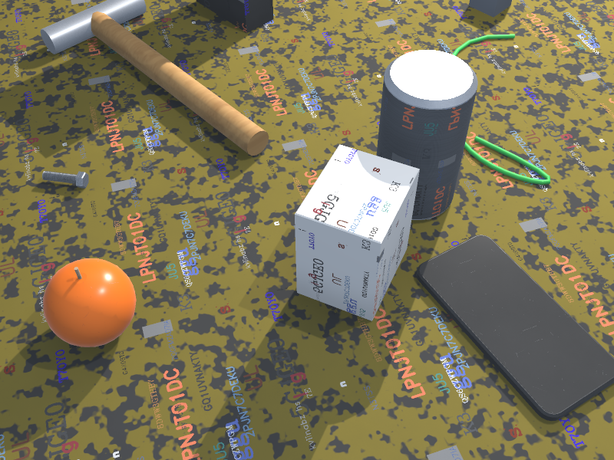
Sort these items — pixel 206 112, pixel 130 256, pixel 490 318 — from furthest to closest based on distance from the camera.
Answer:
pixel 206 112 → pixel 130 256 → pixel 490 318

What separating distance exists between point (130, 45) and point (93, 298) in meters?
0.32

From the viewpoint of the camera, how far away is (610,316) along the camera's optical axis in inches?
19.93

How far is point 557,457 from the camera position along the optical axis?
43.8 centimetres

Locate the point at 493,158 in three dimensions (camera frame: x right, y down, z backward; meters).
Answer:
(0.163, -0.063, -0.614)

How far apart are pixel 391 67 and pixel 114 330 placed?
264 millimetres

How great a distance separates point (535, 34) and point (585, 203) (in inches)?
9.57

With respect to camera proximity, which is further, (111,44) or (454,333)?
(111,44)

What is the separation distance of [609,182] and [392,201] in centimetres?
24.2

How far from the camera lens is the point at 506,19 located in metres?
0.76

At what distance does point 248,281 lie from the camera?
528 millimetres

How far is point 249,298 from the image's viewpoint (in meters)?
0.52

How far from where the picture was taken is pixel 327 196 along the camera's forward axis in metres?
0.46

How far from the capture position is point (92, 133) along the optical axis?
63.9cm

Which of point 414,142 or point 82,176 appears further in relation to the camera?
point 82,176

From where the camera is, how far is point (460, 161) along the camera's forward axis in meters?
0.54

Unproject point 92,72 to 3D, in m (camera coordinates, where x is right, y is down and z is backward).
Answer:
(-0.213, -0.157, -0.698)
